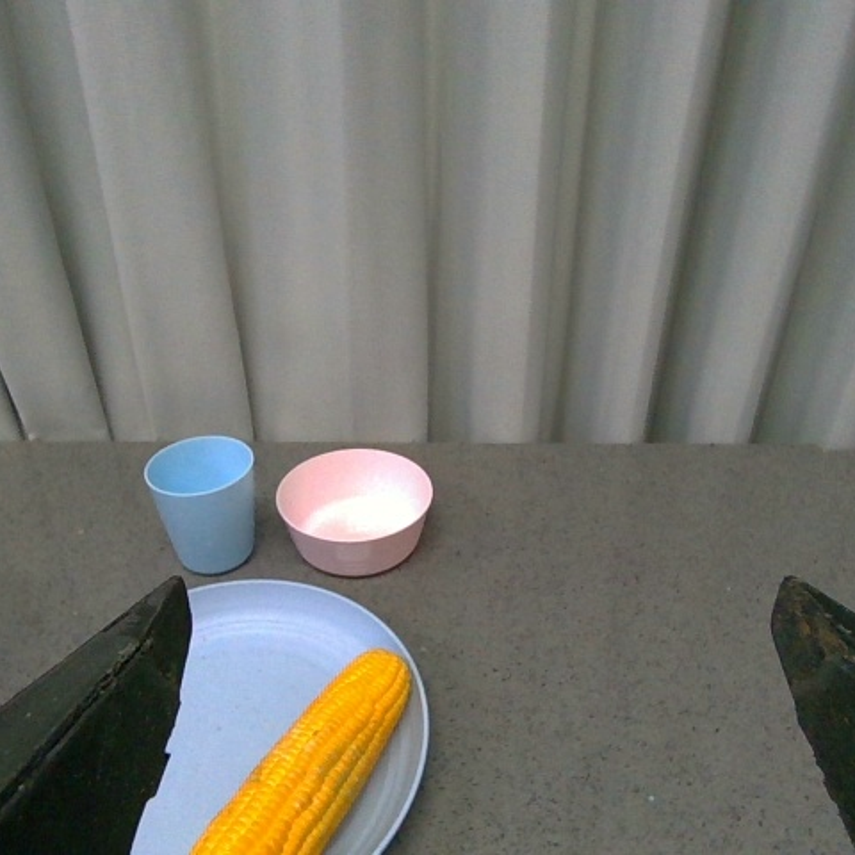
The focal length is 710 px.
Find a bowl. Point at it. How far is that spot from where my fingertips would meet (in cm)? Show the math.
Where the fingertips would meet: at (466, 595), depth: about 10.0 cm
Bowl: at (351, 506), depth: about 60.5 cm
Forward = object depth - fingertip depth = 60.5 - 10.0 = 50.5 cm
Right of the fingertips: about -5.8 cm
Down from the fingertips: about 3.8 cm
Distance = sqrt(forward^2 + right^2 + down^2) = sqrt(50.5^2 + (-5.8)^2 + 3.8^2) = 51.0 cm
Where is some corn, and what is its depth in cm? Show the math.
Position in the image: (289, 809)
Edge pixels: (279, 741), (353, 802)
Size in pixels = sqrt((353 - 279)^2 + (802 - 741)^2) = 96 px
True size: about 4.7 cm
Depth = focal length * true size / size in pixels = 710 * 4.7 / 96 = 34.8 cm
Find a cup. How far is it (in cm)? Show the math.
Position in the image: (202, 476)
Edge pixels: (199, 437), (199, 572)
Size in pixels = 572 - 437 = 135 px
True size: about 10.5 cm
Depth = focal length * true size / size in pixels = 710 * 10.5 / 135 = 55.2 cm
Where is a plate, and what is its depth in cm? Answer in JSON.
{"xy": [273, 640], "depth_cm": 47.2}
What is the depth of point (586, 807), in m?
0.372
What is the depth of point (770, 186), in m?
0.580
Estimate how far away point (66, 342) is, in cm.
64.9
